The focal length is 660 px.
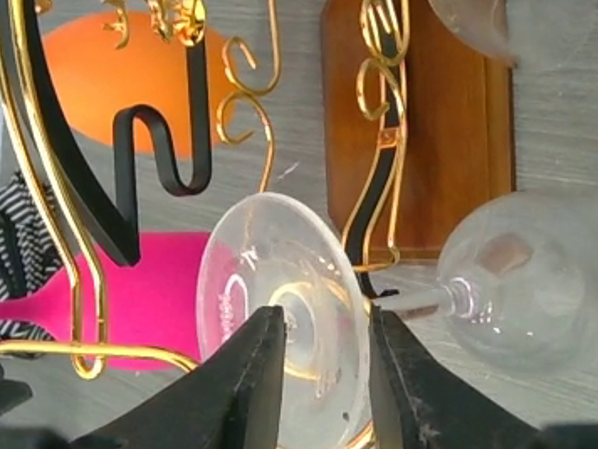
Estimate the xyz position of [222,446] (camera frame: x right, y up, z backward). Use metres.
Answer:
(-0.009, -0.025, -0.074)

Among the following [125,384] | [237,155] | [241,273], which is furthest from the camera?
[125,384]

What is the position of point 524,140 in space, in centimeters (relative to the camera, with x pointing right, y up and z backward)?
(14.0, 5.2, -40.1)

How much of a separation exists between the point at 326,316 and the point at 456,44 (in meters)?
0.307

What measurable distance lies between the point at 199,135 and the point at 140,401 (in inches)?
16.97

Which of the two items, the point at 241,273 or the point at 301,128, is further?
the point at 301,128

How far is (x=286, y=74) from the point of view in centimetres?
51.5

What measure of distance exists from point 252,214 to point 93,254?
76 millimetres

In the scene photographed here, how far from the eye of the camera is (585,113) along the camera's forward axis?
378 millimetres

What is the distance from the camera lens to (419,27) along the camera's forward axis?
17.10 inches

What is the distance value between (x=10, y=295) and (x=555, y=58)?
62.1 centimetres

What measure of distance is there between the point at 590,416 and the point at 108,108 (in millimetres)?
324

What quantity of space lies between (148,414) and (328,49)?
1.405 ft

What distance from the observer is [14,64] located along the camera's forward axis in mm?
217

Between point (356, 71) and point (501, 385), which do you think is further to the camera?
point (356, 71)

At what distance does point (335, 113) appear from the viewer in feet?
1.577

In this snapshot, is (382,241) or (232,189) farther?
(232,189)

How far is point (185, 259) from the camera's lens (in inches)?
14.11

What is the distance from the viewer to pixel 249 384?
96mm

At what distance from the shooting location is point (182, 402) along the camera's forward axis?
89mm

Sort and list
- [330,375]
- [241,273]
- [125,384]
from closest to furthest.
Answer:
[330,375]
[241,273]
[125,384]

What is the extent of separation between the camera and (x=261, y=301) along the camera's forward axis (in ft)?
0.570

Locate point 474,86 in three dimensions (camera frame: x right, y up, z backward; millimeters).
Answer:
(110, 86, -411)
